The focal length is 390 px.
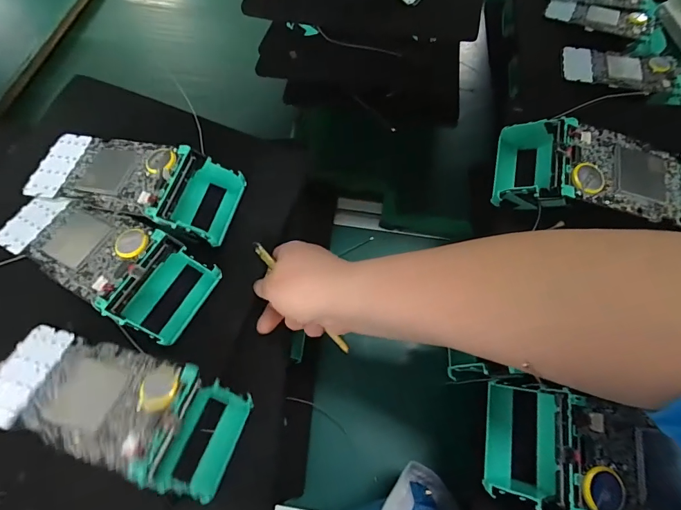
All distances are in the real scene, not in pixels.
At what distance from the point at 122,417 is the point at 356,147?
378 millimetres

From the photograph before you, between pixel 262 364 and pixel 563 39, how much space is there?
21.72 inches

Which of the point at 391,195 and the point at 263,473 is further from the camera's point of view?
the point at 391,195

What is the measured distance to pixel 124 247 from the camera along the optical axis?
12.31 inches

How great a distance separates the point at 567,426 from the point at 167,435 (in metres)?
0.25

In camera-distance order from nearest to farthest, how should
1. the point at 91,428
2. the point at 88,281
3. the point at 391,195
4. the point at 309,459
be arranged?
the point at 91,428, the point at 88,281, the point at 309,459, the point at 391,195

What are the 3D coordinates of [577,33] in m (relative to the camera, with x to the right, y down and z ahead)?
(0.325, -0.304, 0.490)

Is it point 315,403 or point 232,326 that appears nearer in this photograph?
point 232,326

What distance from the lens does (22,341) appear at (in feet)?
1.02

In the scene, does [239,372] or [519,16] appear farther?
[519,16]

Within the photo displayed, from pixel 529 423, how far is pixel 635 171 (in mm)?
208

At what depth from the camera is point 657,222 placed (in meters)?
0.27

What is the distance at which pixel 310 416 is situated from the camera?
403mm

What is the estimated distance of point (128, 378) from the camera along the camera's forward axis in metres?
0.29

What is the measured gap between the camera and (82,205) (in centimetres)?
33.5

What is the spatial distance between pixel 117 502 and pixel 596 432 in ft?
1.07

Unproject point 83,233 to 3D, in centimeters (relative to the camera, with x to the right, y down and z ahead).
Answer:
(-20.7, -1.9, 32.7)

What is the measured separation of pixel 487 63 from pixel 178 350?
1.878 feet

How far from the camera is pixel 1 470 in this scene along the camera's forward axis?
282 millimetres

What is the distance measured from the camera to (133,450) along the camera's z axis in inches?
10.52

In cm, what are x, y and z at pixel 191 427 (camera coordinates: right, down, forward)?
(-11.0, 12.7, 30.5)

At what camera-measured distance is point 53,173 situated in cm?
35.2

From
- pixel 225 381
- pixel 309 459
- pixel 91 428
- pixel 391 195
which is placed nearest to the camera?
pixel 91 428
